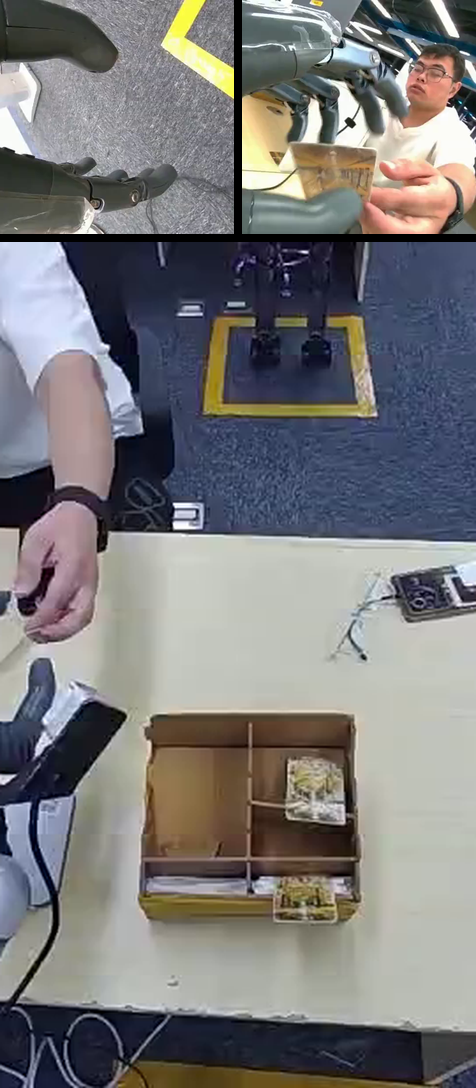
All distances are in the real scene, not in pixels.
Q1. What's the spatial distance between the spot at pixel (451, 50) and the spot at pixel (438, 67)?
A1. approx. 63mm

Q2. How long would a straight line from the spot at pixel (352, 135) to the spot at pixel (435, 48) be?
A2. approx. 344mm

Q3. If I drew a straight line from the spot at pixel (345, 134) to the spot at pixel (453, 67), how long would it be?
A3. approx. 359mm

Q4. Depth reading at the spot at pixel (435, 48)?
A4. approx. 594mm

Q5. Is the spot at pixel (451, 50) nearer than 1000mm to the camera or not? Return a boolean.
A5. true

